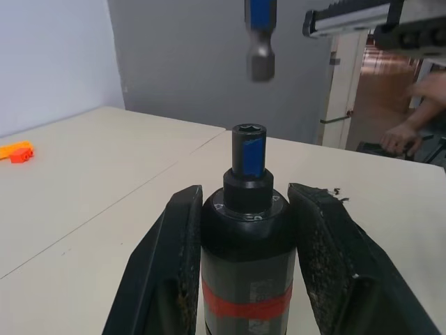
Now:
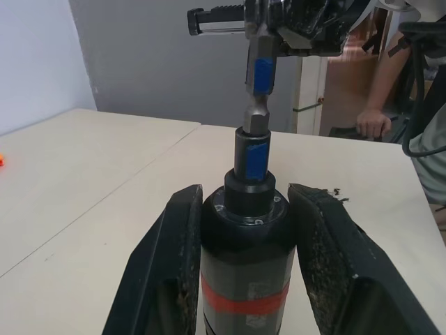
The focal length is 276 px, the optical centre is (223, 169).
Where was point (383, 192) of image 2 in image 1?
[412, 216]
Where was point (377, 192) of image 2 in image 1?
[405, 215]
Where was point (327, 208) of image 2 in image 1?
on the gripper
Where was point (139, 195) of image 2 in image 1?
[157, 197]
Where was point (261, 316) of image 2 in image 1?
moved
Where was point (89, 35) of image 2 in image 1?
[123, 36]
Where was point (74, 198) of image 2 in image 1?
[94, 194]
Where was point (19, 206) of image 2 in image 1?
[42, 198]
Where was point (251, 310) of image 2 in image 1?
moved
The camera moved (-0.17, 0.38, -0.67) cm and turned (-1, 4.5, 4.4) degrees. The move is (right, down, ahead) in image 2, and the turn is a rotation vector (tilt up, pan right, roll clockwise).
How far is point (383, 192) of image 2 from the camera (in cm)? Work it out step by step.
Same point in image 1: (412, 216)
Lens distortion: small
Without the rotation = (412, 216) rotated by (1, -4.5, -4.4) degrees = (384, 196)
Shift in y = 196 − 192 = 4 px, too small to triangulate
Depth ≈ 33.8 cm
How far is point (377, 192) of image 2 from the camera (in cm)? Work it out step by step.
Same point in image 1: (405, 215)
Lens distortion: small
Without the rotation = (405, 215) rotated by (1, -4.5, -4.4) degrees = (378, 195)
Shift in y = 195 − 192 = 3 px, too small to triangulate
Depth ≈ 33.9 cm
